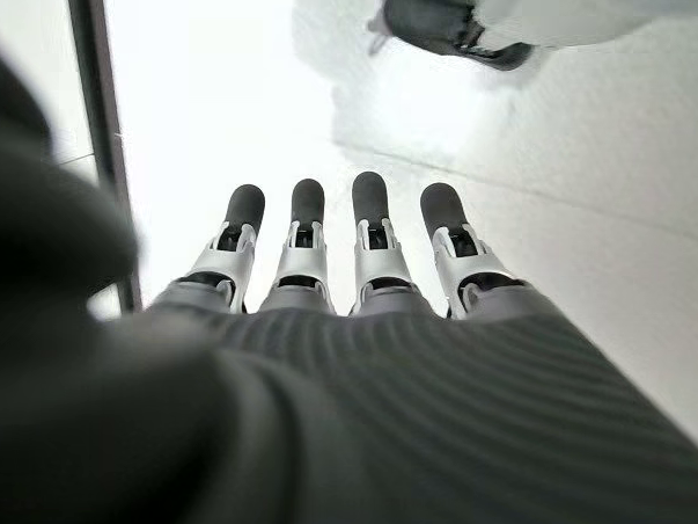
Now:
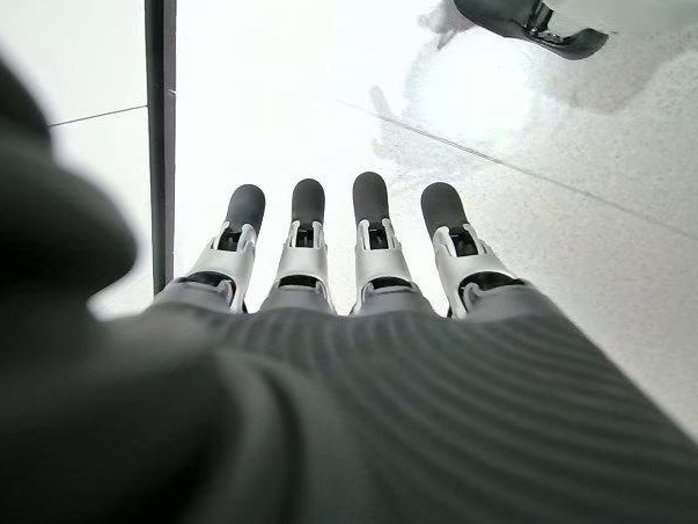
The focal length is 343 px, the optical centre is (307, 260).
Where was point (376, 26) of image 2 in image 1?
[315, 56]
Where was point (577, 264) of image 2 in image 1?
[539, 261]
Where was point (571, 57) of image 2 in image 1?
[502, 68]
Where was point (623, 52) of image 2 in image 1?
[550, 59]
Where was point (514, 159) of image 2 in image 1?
[463, 168]
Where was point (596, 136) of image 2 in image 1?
[537, 139]
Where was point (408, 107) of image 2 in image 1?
[357, 130]
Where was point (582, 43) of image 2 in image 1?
[512, 55]
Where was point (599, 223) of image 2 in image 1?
[553, 220]
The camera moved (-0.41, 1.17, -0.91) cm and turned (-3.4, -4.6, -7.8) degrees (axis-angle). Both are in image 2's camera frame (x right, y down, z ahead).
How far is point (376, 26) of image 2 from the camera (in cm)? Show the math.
In image 1: (315, 56)
Lens distortion: small
With the camera's turn undone = (315, 56) rotated by (3.4, 4.6, 7.8) degrees = (374, 31)
Disparity in y = 31 − 26 = 5 px, too small to triangulate
Estimated depth ≈ 34.8 cm
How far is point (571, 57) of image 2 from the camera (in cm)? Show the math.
In image 1: (502, 68)
Lens distortion: small
With the camera's turn undone = (502, 68) rotated by (3.4, 4.6, 7.8) degrees = (577, 62)
Disparity in x = 577 − 571 = 6 px, too small to triangulate
Estimated depth ≈ 28.6 cm
